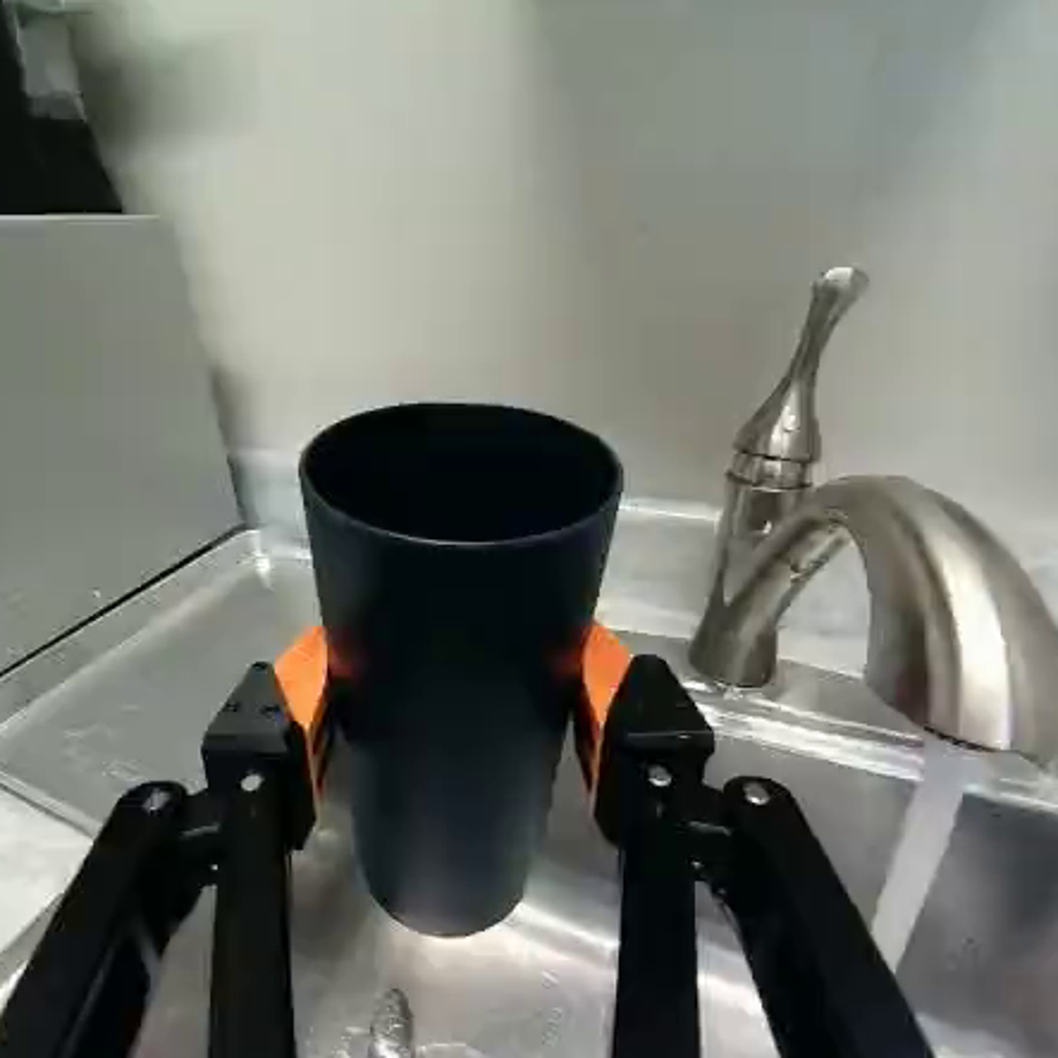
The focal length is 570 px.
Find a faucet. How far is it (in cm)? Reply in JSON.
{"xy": [970, 660], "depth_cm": 15.6}
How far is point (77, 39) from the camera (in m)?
0.50
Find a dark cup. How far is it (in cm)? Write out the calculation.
Pixel: (457, 517)
Endpoints: (460, 404), (460, 935)
Span in pixels = 935 − 404 = 531 px
True span ≈ 16.9 cm
Depth = focal length × true span ÷ span in pixels = 570 × 16.9 ÷ 531 = 18.1 cm
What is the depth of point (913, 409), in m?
0.39
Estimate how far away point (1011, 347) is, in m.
0.35
